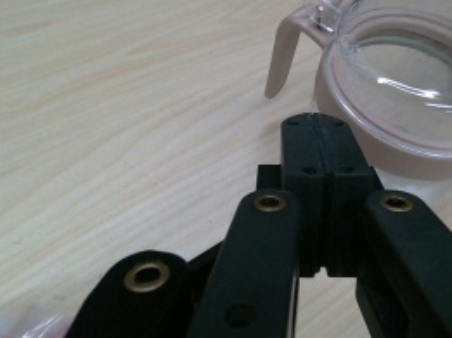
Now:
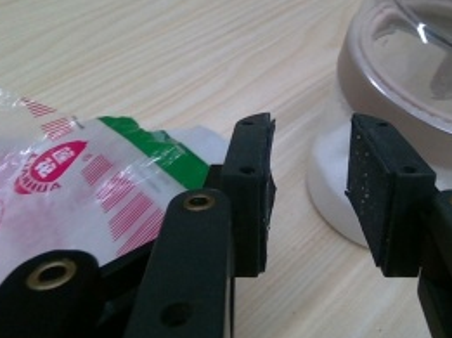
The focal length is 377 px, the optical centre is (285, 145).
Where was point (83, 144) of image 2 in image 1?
out of view
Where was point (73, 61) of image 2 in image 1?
[145, 177]
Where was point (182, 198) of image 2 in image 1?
on the gripper
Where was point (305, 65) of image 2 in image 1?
hidden
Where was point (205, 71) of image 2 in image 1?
hidden
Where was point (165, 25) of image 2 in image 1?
[248, 132]
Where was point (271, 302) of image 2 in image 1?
out of view
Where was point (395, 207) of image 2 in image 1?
on the gripper
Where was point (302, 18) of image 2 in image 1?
hidden
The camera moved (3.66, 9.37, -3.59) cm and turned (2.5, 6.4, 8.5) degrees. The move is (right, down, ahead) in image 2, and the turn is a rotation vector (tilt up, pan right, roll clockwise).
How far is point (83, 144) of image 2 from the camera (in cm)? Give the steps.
Same point in image 1: out of view, so can't triangulate
Depth by eye ≈ 15.1 cm
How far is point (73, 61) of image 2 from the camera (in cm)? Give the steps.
Same point in image 1: (145, 177)
Lens distortion: small
Corrected for the turn = (145, 177) rotated by (-2.5, -6.4, -8.5) degrees = (102, 220)
Disparity in y = 220 − 61 = 159 px
Pixels from centre = 220 − 145 = 75 px
Depth = (focal length × move down − pixels from centre × move ahead) / disparity = (377 × 9.37 − 75 × (-3.59)) / 159 = (3532.49 − (-269.25)) / 159 = 3801.74 / 159 = 23.9 cm
